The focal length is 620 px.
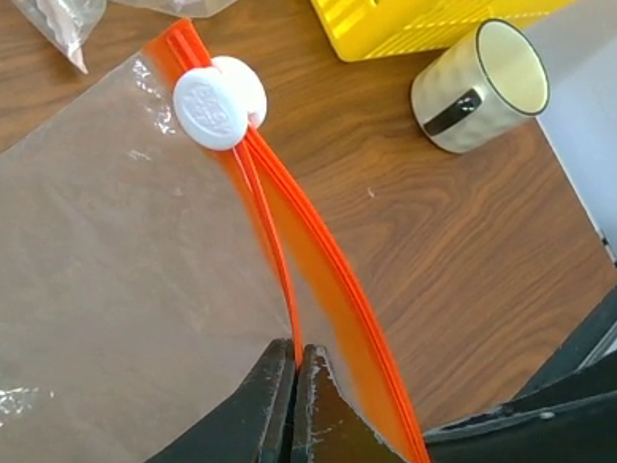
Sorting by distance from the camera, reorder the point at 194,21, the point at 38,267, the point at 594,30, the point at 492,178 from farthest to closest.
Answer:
the point at 594,30 > the point at 492,178 > the point at 194,21 > the point at 38,267

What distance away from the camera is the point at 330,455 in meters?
0.081

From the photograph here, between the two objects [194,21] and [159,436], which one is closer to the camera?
[159,436]

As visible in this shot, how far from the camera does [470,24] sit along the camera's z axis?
52.9 cm

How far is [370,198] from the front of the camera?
1.588 ft

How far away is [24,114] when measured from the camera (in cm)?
35.7

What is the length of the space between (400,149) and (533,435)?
0.387m

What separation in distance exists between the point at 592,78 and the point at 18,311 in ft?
1.991

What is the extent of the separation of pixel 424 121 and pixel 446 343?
19.0 cm

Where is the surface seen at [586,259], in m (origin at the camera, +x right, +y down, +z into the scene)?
(0.289, 0.029, 0.630)

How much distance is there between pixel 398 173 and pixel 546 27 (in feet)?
1.013

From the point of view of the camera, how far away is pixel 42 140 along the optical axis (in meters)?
0.355

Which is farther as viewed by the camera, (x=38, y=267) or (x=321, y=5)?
(x=321, y=5)

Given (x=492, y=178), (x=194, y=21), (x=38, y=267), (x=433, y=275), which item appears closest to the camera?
(x=38, y=267)

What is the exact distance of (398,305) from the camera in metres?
0.464

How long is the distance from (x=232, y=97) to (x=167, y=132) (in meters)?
0.278

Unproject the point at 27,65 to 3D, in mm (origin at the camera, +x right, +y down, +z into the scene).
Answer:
(-163, -96, 367)

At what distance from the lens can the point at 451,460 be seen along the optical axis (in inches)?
6.76

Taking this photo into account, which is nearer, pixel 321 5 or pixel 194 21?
pixel 194 21

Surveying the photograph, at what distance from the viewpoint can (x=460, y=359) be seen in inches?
18.96

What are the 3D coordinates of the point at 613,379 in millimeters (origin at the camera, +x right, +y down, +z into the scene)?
(74, 36, 146)

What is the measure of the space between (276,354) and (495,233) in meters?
0.462

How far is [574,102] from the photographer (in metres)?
0.683
